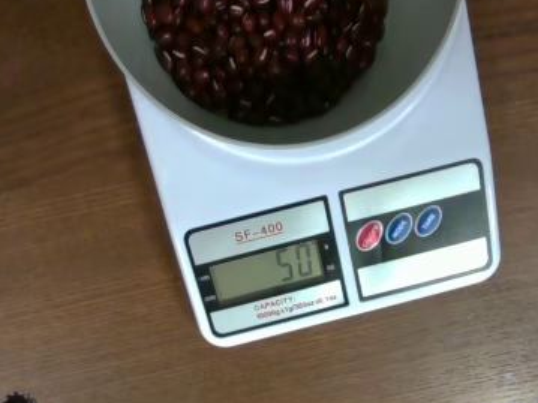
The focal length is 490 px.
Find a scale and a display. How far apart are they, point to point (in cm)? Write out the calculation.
Scale: at (333, 229), depth ≈ 22.8 cm
Display: at (286, 265), depth ≈ 23.1 cm
Difference in the image plane ≈ 2.7 cm
Depth difference = 23.1 - 22.8 = 0.3 cm
Distance = √(difference in the image plane² + depth difference²) = √(2.7² + 0.3²) = 2.7 cm
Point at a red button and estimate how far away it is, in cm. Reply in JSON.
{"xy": [370, 234], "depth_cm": 23.0}
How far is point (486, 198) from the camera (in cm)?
23.0
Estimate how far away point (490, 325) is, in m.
0.262
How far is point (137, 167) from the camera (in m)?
0.238
